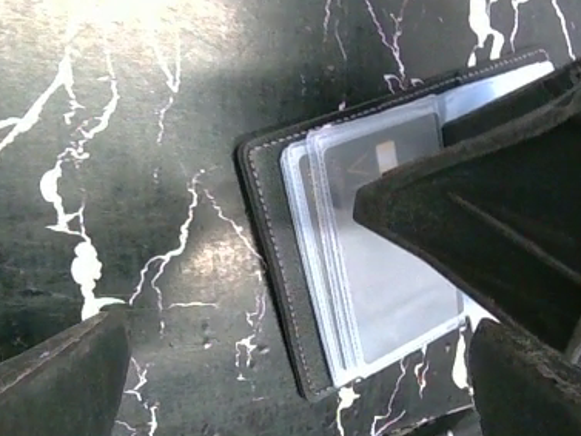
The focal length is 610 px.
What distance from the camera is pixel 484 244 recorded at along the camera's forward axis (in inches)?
6.56

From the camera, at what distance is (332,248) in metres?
0.216

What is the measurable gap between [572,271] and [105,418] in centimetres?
11.8

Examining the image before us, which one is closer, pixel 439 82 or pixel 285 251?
pixel 285 251

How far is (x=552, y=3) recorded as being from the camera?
0.878 ft

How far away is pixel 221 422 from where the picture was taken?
215 millimetres

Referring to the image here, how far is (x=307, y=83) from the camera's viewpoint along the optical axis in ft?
0.699

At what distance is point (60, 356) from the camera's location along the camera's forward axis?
110 mm

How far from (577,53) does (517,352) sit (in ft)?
0.707

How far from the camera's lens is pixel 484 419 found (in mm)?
133

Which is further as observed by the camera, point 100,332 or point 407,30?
point 407,30

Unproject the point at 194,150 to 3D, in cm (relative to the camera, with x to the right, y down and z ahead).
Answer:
(-3.1, -2.2, 19.6)

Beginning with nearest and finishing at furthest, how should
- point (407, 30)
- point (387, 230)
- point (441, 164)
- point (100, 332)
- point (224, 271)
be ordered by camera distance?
1. point (100, 332)
2. point (441, 164)
3. point (387, 230)
4. point (224, 271)
5. point (407, 30)

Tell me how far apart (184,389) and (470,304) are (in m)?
0.124

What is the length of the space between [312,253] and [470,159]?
0.242 feet

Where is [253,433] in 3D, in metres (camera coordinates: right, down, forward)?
(-0.014, 0.081, 0.222)

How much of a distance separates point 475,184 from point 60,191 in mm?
118

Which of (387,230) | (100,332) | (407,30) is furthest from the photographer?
(407,30)

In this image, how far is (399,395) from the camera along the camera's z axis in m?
0.256

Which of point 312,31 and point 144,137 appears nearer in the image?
point 144,137

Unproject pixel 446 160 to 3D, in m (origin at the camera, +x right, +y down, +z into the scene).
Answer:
(0.042, -0.015, 0.165)

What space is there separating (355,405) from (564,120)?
0.495ft

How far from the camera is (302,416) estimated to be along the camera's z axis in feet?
0.762
